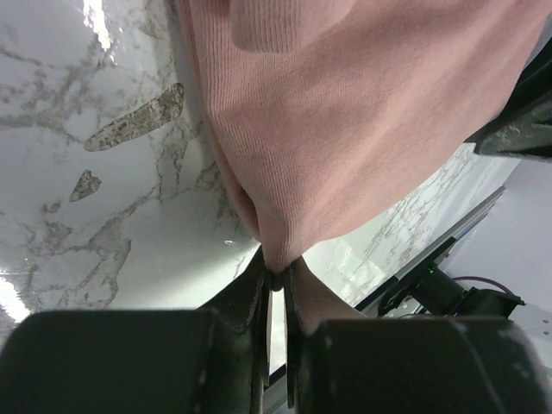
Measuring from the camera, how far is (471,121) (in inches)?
7.88

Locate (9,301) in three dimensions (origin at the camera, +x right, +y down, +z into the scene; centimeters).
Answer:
(-7.1, 2.5, 8.8)

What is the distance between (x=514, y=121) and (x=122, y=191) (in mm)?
235

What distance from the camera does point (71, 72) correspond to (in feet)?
0.217

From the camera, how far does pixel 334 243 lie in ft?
0.724

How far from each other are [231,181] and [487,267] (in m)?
0.848

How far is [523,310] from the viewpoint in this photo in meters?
0.441

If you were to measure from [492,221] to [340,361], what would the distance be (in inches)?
32.67

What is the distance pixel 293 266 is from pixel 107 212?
59 mm

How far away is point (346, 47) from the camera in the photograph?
10.9 cm

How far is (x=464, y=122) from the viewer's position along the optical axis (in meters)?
0.195

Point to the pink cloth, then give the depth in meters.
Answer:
(345,129), 0.120 meters

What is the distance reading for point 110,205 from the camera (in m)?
0.091

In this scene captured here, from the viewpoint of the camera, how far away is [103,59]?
0.225ft

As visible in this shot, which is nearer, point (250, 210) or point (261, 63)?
point (261, 63)

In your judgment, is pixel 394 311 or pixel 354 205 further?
pixel 394 311

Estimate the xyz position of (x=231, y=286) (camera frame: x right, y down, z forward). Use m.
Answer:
(-0.014, 0.022, 0.094)

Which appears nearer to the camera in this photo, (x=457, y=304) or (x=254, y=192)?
(x=254, y=192)
